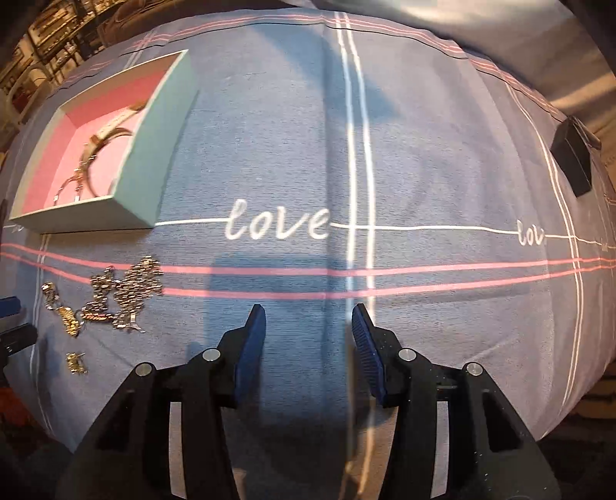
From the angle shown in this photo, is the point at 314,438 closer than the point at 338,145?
Yes

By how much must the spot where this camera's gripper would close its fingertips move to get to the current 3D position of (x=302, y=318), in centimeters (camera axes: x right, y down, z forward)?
(-0.4, 0.3, 0.1)

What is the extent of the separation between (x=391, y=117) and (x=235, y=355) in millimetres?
210

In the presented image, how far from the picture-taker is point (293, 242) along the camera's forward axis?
139mm

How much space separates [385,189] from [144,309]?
183 millimetres

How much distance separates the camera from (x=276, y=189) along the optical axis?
0.146m

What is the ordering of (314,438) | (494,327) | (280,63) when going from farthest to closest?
(280,63)
(494,327)
(314,438)

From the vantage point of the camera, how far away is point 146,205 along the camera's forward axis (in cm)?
12.2

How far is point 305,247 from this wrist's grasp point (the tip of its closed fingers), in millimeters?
39

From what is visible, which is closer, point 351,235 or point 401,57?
point 351,235

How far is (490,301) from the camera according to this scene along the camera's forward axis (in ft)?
0.449

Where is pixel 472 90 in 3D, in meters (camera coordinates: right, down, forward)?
(0.218, -0.209, 0.200)

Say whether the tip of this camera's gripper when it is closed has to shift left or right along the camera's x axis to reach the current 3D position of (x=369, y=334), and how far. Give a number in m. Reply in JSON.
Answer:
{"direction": "right", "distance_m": 0.025}

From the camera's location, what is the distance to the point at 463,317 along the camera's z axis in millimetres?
134

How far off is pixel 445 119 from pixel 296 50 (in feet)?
0.565

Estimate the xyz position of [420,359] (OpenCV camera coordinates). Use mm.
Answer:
(40, 39, 71)

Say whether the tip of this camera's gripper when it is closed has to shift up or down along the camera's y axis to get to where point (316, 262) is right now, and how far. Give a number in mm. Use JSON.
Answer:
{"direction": "up", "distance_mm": 29}

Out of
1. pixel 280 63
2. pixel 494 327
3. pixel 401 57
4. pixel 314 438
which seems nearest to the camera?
pixel 314 438

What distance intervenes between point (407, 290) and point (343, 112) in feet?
0.489

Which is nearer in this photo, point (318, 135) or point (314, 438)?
point (314, 438)

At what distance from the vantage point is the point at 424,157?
6.65 inches

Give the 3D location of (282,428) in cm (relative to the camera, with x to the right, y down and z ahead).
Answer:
(-1.5, 10.5, 10.9)

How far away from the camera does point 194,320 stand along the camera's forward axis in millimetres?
122

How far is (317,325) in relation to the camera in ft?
0.427

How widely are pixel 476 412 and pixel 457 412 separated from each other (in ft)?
0.033

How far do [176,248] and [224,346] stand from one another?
80mm

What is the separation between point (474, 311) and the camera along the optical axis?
0.135m
